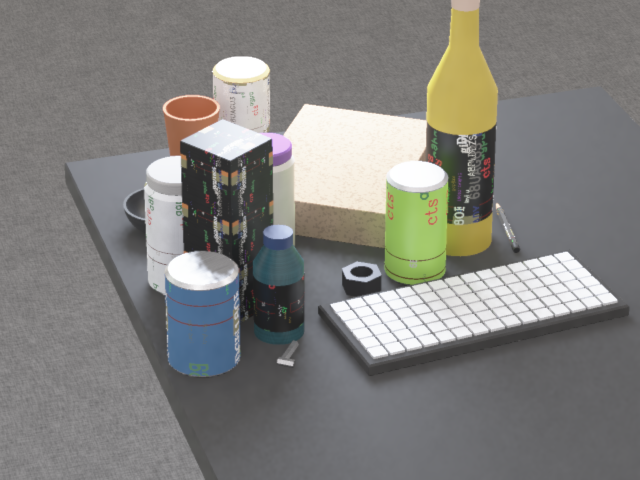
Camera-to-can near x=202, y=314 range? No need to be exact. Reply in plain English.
8 feet from the camera.
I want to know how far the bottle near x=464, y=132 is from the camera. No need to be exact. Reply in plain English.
Around 8 feet.
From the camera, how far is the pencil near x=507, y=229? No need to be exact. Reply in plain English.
I'd estimate 8 feet.
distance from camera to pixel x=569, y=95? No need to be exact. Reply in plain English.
About 10 feet from the camera.
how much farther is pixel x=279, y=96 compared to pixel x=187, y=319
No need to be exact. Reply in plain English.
8 feet.
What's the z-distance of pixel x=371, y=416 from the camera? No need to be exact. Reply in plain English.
7 feet.
